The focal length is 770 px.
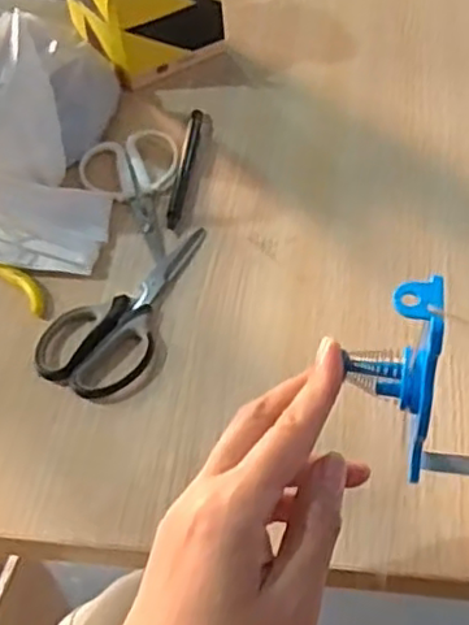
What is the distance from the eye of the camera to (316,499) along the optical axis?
308 millimetres

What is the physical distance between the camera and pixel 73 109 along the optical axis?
61.4cm

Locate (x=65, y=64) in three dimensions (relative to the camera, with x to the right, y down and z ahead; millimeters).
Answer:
(-131, -194, 605)

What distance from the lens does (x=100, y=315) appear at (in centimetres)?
50.7

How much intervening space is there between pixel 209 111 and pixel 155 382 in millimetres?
278

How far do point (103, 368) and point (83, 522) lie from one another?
0.305 ft

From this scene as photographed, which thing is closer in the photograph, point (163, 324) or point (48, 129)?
point (163, 324)

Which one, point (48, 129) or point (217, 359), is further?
point (48, 129)

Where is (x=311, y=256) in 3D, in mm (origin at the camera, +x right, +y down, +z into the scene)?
(53, -39, 536)

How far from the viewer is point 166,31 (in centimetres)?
66.6

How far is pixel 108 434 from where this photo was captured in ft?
1.51

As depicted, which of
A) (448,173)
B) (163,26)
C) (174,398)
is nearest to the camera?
(174,398)

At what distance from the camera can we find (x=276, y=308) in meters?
0.51

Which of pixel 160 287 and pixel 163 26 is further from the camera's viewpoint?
pixel 163 26

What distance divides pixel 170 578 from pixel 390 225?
0.33 metres

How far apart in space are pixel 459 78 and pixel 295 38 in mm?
163

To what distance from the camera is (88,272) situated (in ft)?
1.74

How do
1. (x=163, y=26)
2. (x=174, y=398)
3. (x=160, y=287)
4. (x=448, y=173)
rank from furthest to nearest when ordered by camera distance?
(x=163, y=26)
(x=448, y=173)
(x=160, y=287)
(x=174, y=398)

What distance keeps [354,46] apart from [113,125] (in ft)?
0.79

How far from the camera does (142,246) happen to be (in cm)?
55.1

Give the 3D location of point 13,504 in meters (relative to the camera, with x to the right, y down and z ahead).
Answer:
(-0.120, 0.105, 0.443)

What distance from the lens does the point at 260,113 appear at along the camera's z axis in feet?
2.14

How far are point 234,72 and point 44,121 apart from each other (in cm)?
19.4
